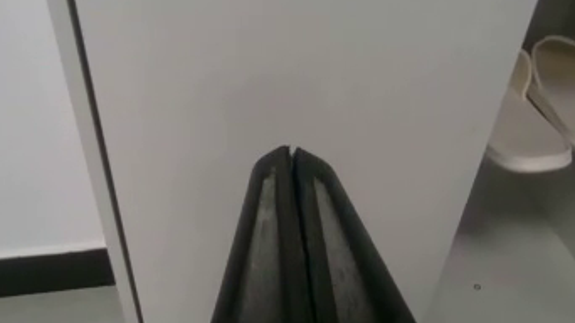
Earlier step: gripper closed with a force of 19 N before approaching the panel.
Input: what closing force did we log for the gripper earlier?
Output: 19 N
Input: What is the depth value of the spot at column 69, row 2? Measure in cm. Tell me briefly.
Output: Maybe 21.5 cm.
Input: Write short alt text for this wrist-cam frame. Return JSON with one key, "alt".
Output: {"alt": "Closed dark gripper jaws in front of a pale flat panel, with footwear on a shelf at the right"}
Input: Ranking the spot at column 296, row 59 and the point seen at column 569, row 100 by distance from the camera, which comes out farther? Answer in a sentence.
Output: The more distant is the point seen at column 569, row 100.
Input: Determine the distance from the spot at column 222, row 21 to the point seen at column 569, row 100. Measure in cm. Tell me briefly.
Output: About 33.5 cm.
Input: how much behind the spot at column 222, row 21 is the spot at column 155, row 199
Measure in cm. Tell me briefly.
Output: Close to 5.2 cm.
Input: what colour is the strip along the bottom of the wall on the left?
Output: Black
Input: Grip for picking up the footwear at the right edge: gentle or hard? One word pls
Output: Gentle
